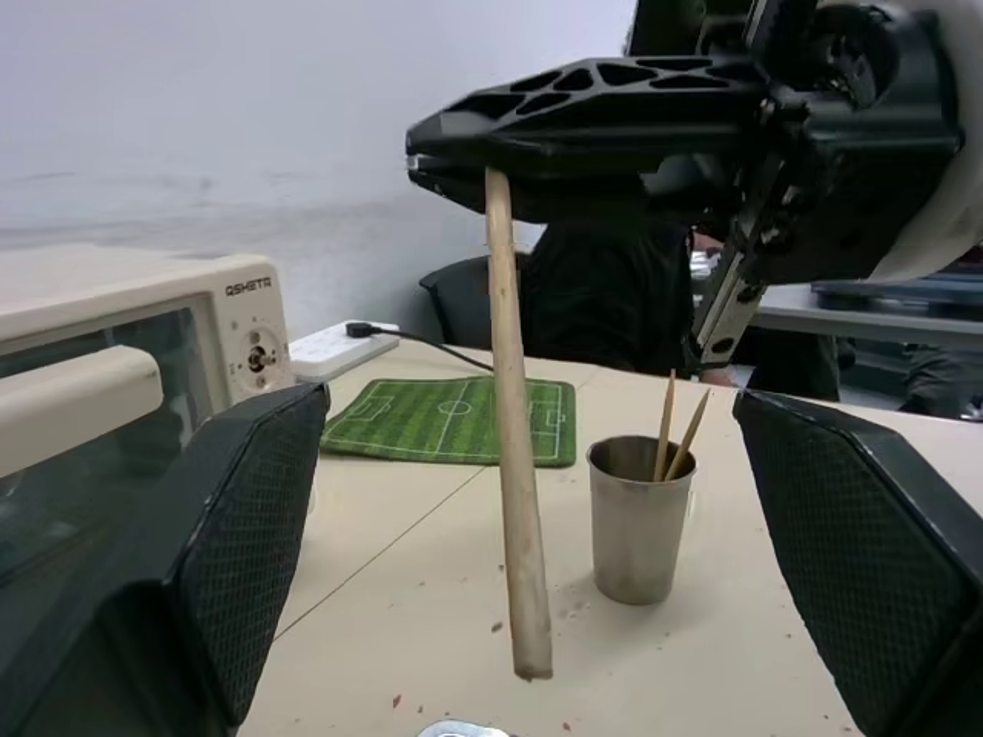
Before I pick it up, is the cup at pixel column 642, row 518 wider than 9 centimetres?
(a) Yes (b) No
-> b
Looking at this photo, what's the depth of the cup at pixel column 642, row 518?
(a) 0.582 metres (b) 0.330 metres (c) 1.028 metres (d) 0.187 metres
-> b
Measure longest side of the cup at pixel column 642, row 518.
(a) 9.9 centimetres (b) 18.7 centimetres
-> a
